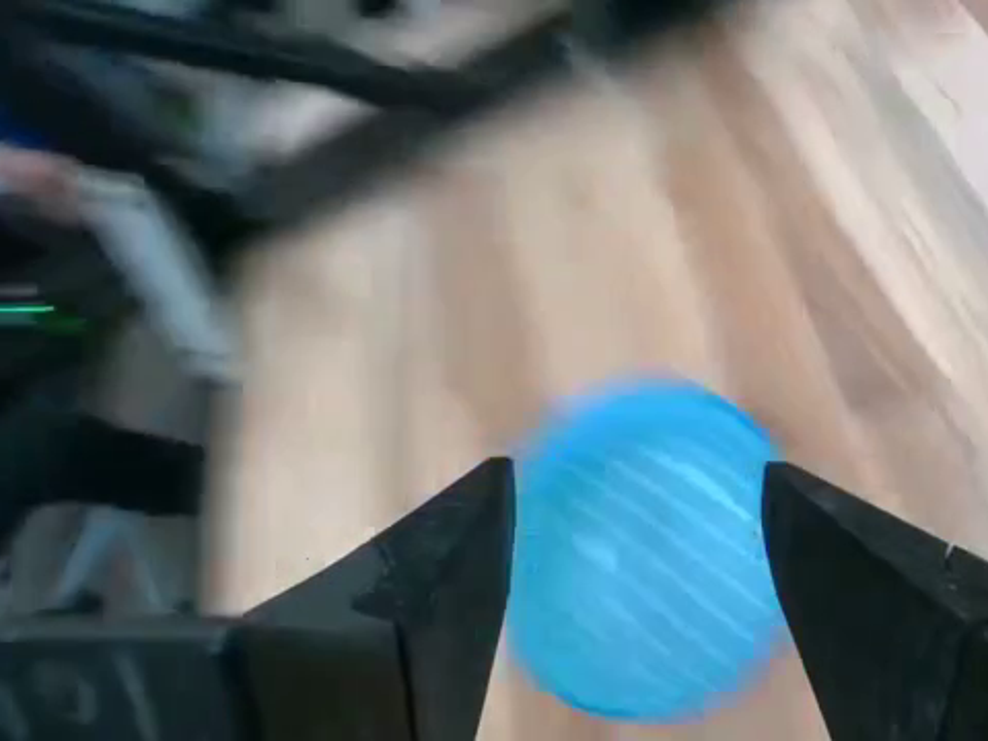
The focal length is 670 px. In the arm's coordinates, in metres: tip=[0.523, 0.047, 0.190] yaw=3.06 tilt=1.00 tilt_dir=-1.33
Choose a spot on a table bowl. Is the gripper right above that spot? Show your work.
Table bowl: pixel (645, 544)
Going straight down, the gripper lands at: (826, 665)
Error right in the picture ≈ -0.064 m
Error up in the picture ≈ 0.051 m
Picture right, in the arm's axes = (cos(yaw), sin(yaw)) = (cos(3.06), sin(3.06)) = (-0.997, 0.082)
Picture up, in the arm's axes = (-sin(yaw), cos(yaw)) = (-0.082, -0.997)
Move = error right × picture right + error up × picture up = -0.064 × (-0.997, 0.082) + 0.051 × (-0.082, -0.997) = (0.060, -0.056) m
Target = tip + move = (0.523, 0.047) + (0.060, -0.056) = (0.583, -0.009) m
Length of the move = √(0.060² + (-0.056)²) = 0.082 m
Lined up (within 0.02 m)? 0.082 ≥ 0.02, so no
